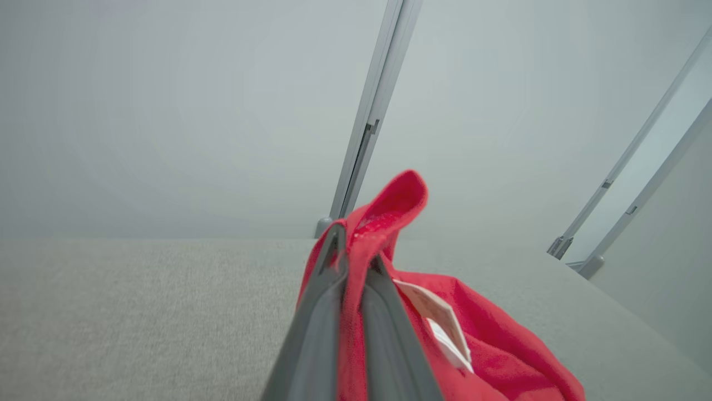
In camera coordinates, pixel <523, 316> has a depth of 386 mm.
A straight line from pixel <286, 208> to pixel <461, 101> would be 508 mm long.
Pixel <299, 212> sits deeper in the scene than pixel <278, 152>, by 91 mm.
The camera sees pixel <161, 98> at a depth of 451 mm.
Along the camera's viewing axis, pixel <576, 203> is 1066 mm out.
